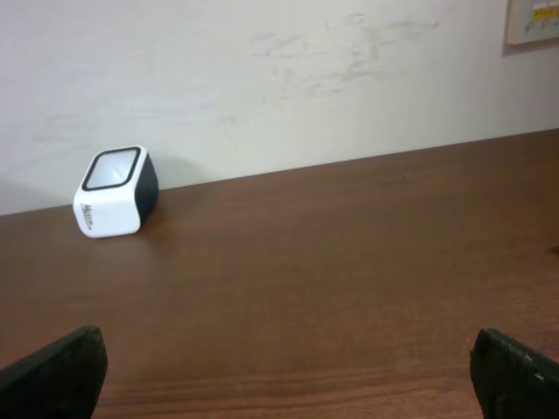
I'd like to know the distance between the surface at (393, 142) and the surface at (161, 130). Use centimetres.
37.7 centimetres
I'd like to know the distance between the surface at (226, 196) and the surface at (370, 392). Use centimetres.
38.1 centimetres
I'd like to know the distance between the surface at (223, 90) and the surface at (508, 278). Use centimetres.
45.4 centimetres
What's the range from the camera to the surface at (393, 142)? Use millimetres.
617 millimetres
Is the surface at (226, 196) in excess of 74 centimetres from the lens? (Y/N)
N
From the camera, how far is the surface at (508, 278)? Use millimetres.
332 millimetres
